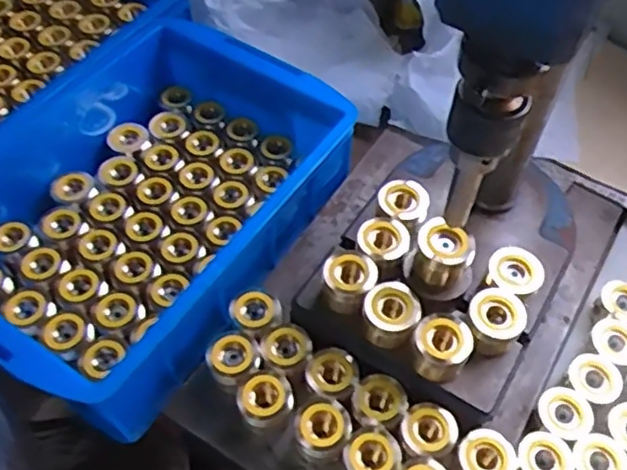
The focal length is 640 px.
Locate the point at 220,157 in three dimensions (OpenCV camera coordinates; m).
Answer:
(-0.091, -0.076, 0.639)

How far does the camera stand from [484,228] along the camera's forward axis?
0.55 m

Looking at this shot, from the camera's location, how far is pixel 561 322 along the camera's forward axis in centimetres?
55.6

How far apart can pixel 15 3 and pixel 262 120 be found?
0.952 feet

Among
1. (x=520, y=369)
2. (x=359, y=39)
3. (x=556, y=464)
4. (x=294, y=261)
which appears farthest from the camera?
(x=359, y=39)

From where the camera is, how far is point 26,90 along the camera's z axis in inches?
24.69

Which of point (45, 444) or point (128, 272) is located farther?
point (45, 444)

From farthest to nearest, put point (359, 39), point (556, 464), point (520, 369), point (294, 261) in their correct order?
point (359, 39)
point (294, 261)
point (520, 369)
point (556, 464)

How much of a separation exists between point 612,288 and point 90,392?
43.5 cm

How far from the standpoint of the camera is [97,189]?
0.62 metres

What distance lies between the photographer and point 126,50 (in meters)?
0.62

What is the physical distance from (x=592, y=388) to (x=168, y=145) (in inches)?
17.47

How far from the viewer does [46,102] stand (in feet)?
1.92

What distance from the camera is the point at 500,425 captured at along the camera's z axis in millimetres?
503

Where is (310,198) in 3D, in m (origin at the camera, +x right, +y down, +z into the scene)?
(-0.002, -0.035, 0.627)

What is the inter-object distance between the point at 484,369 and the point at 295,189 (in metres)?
0.21

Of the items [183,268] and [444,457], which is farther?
[183,268]

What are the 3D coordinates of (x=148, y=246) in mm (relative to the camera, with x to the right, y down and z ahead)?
(-145, 10, 574)

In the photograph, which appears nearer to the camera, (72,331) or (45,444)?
(72,331)

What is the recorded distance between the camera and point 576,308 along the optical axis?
56.9 centimetres

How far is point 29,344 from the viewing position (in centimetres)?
45.7

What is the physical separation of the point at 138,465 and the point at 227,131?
44.2 centimetres

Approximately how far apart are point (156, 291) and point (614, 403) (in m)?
0.38
